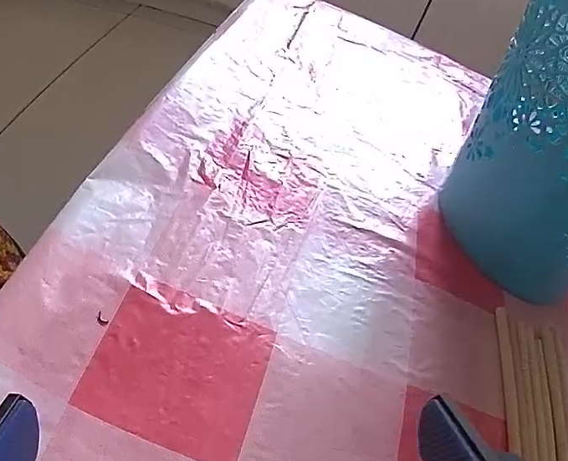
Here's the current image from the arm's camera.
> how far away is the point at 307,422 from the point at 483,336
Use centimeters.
Around 10.2 cm.
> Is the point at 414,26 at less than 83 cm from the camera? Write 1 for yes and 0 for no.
0
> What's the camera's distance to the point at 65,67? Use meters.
Somewhere near 0.962 m.
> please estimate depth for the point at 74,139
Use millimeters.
834 mm, roughly.
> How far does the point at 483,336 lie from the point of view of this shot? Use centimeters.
I'd say 21.8 cm.
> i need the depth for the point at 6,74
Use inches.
Approximately 35.2 in.
